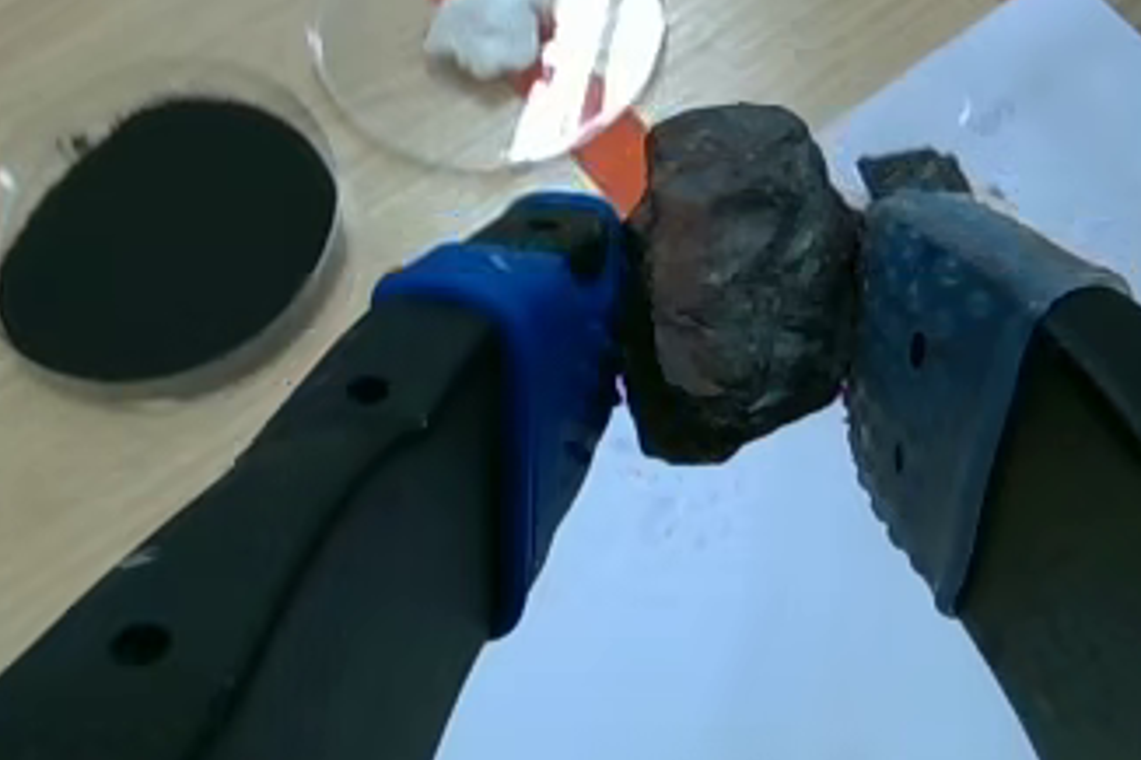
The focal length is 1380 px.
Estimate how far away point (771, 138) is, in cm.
14.4
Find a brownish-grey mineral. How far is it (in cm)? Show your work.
Pixel: (747, 236)
Edges: (735, 449), (749, 106)
Size in pixels = √((749 - 735)² + (449 - 106)²) = 343 px
Real size ≈ 3.6 cm
Distance = focal length · real size / size in pixels = 1380 · 3.6 / 343 = 14.5 cm
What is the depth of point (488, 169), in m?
0.332
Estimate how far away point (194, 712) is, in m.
0.072
